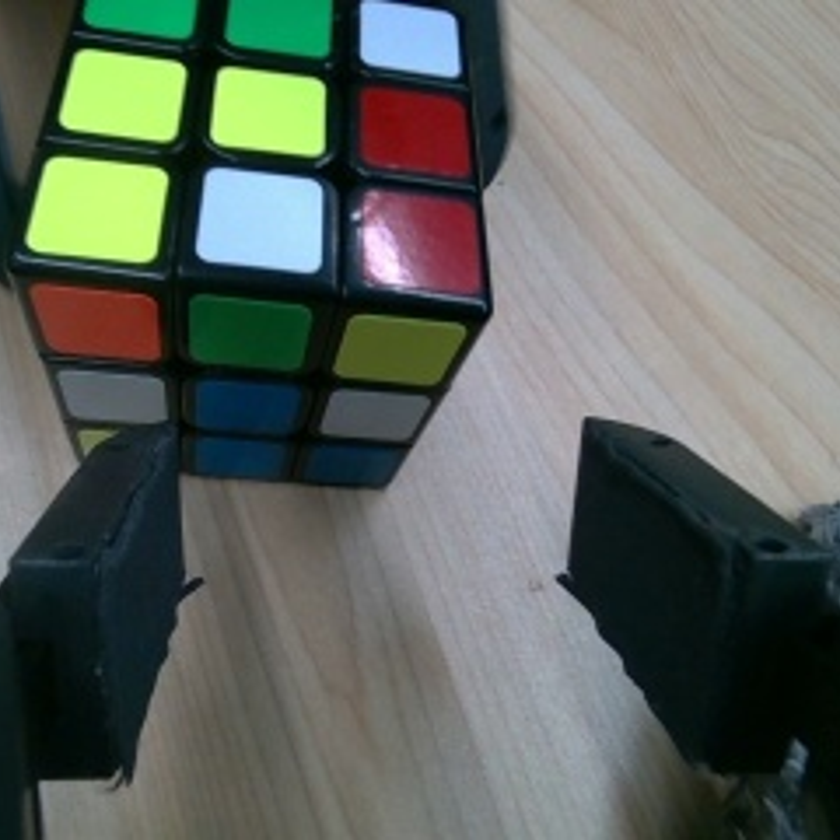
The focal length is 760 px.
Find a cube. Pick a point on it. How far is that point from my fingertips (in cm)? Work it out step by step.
Where the fingertips would meet: at (374, 464), depth ≈ 11.2 cm
Cube: at (250, 229), depth ≈ 7.4 cm
Forward = object depth - fingertip depth = 7.4 - 11.2 = -3.8 cm
Right of the fingertips ≈ -1.5 cm
Down from the fingertips ≈ -2.5 cm
Distance = sqrt(forward^2 + right^2 + down^2) = sqrt((-3.8)^2 + (-1.5)^2 + (-2.5)^2) = 4.8 cm
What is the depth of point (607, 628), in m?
0.089
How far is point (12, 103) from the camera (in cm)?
16.8
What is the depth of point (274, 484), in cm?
13.6
